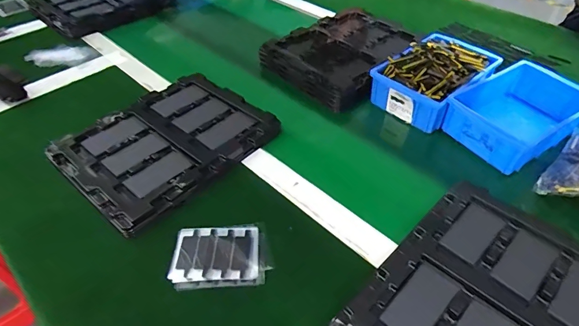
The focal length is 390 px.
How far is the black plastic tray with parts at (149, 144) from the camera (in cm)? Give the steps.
Endpoints: (84, 196), (238, 94)
Physical span ≈ 28.5 cm
Apparent span = √((238 - 84)² + (196 - 94)²) = 185 px
Distance = focal length × physical span / apparent span = 390 × 28.5 / 185 = 60.1 cm
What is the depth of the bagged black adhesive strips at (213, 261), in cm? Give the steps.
Endpoints: (167, 274), (273, 267)
Physical span ≈ 12.7 cm
Apparent span = √((273 - 167)² + (274 - 267)²) = 106 px
Distance = focal length × physical span / apparent span = 390 × 12.7 / 106 = 46.7 cm
